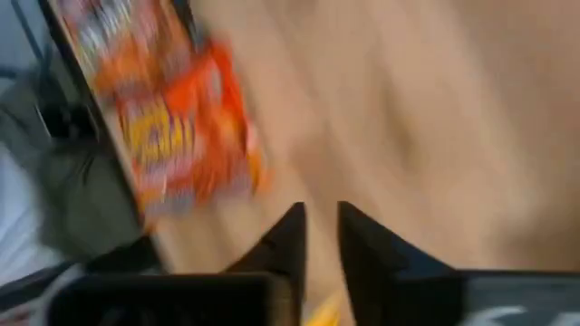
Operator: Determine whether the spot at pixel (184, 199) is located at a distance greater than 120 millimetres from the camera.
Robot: Yes
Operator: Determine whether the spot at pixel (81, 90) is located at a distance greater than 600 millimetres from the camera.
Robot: No
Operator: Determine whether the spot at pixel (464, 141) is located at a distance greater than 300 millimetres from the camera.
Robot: No
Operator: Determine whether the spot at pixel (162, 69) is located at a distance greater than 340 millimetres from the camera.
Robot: No
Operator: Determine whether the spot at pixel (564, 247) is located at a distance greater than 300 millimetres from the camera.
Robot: No
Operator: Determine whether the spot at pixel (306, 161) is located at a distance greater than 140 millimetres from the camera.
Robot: Yes
